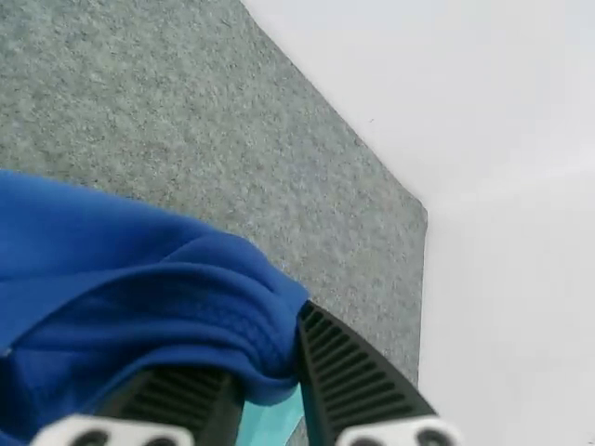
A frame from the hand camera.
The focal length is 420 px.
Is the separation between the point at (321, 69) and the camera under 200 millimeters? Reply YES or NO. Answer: NO.
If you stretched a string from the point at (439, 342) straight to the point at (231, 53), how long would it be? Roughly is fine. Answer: Around 409 millimeters.
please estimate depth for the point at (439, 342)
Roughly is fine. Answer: Around 524 millimeters.
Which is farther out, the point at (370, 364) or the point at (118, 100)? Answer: The point at (118, 100).
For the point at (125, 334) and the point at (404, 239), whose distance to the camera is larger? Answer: The point at (404, 239).
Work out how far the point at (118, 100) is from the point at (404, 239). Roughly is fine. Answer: Around 399 millimeters.
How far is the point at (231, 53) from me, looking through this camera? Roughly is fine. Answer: Around 391 millimeters.
